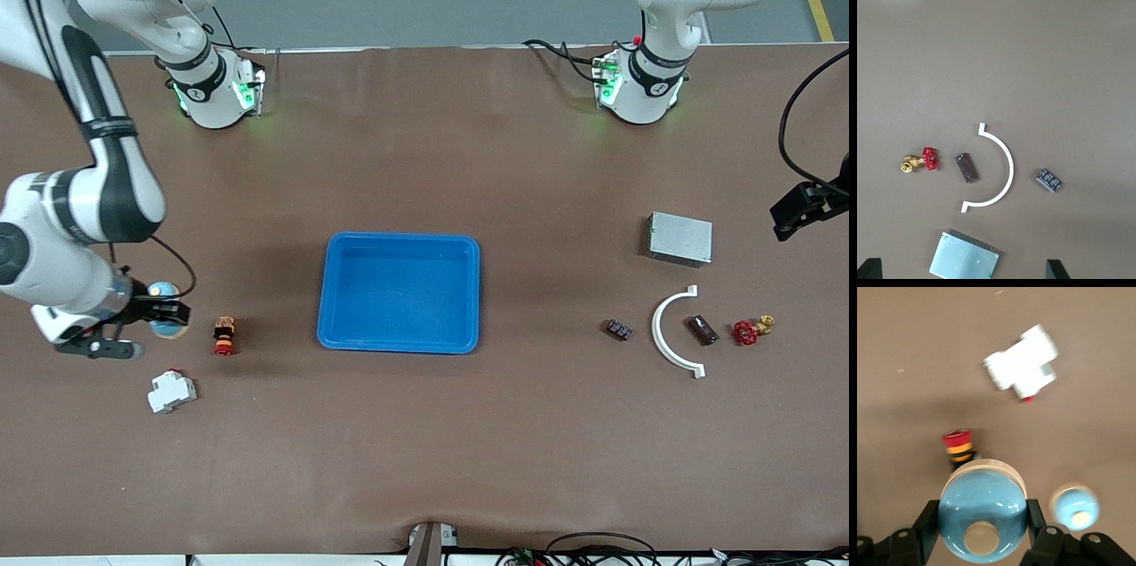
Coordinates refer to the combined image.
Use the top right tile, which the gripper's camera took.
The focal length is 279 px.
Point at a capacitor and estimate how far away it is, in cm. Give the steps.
Position in the image: (966, 169)
Opposite edges: (960, 153), (974, 181)
Apparent size = √((974 − 960)² + (181 − 153)²) = 31 px
Real size ≈ 6.6 cm
Distance = focal length × real size / apparent size = 279 × 6.6 / 31 = 59.4 cm
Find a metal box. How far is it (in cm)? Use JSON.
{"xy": [963, 262], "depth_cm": 60.1}
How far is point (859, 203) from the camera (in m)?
0.660
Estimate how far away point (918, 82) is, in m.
0.619
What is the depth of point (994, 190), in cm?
61.9
